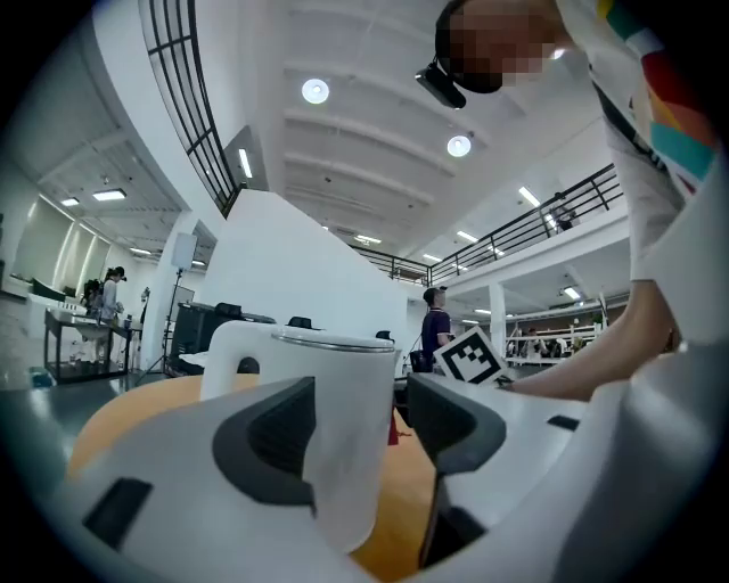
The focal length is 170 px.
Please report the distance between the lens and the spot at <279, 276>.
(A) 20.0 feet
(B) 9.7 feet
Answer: B
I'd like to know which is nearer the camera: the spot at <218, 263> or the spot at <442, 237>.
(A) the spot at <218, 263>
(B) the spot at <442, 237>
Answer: A
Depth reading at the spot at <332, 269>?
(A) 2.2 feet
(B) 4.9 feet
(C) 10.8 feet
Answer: C
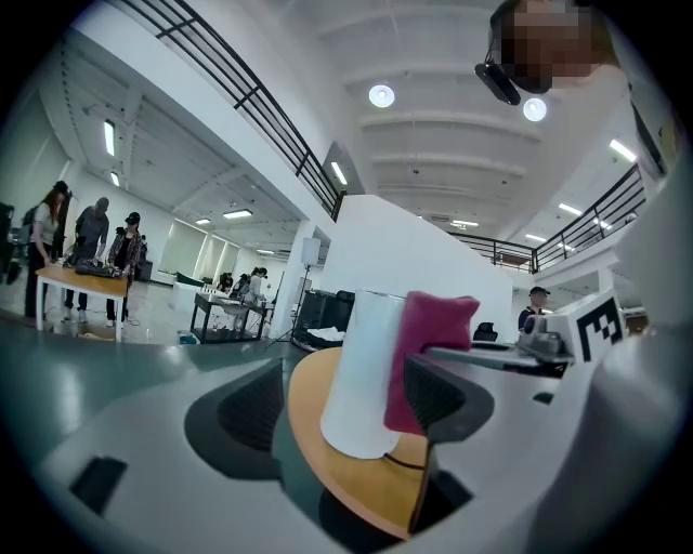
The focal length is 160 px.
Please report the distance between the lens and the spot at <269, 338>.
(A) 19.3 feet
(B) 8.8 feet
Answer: B
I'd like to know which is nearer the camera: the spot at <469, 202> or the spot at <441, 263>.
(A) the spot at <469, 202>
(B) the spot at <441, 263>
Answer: B
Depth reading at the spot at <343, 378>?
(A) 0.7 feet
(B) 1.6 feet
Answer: A
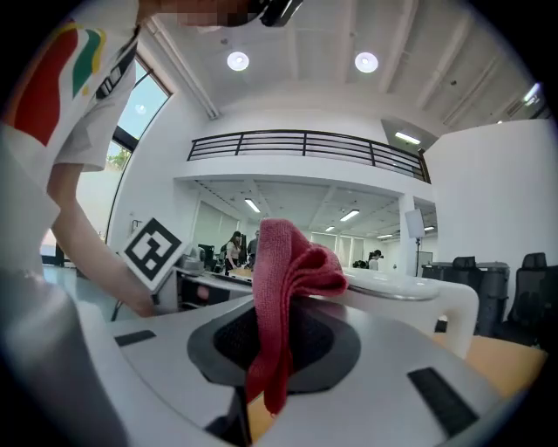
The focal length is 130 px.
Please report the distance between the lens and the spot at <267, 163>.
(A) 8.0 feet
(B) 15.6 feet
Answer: A
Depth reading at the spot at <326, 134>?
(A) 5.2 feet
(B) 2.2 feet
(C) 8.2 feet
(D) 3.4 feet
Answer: C
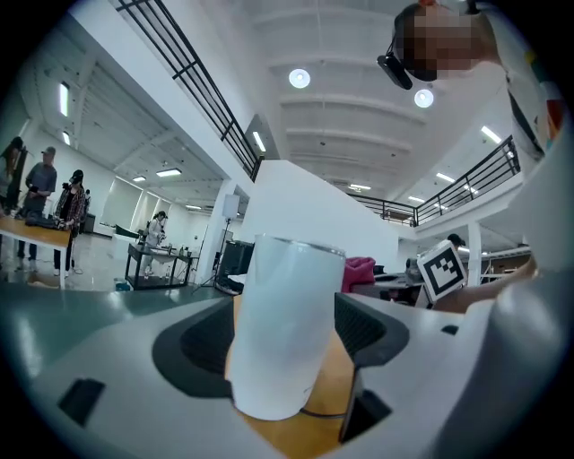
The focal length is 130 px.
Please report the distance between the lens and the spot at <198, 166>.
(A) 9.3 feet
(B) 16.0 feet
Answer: A
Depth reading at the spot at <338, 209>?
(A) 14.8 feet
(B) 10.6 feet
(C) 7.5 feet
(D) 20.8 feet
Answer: B
